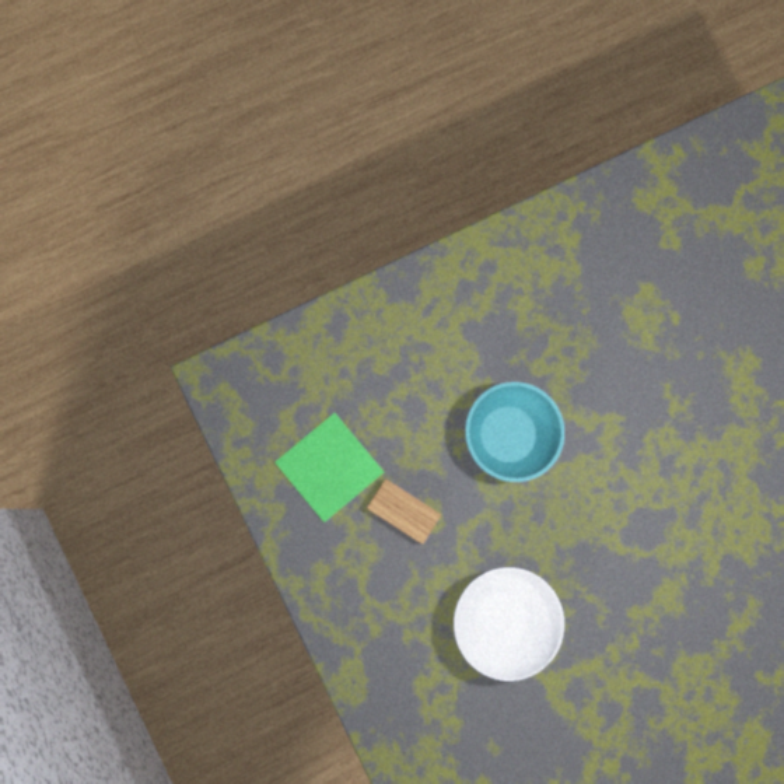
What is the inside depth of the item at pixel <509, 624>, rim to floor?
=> 44 millimetres
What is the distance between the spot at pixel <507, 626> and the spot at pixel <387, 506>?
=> 180 millimetres
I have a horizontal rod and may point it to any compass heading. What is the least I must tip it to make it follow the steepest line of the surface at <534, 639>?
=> 44 degrees
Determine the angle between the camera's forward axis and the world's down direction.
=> 8 degrees
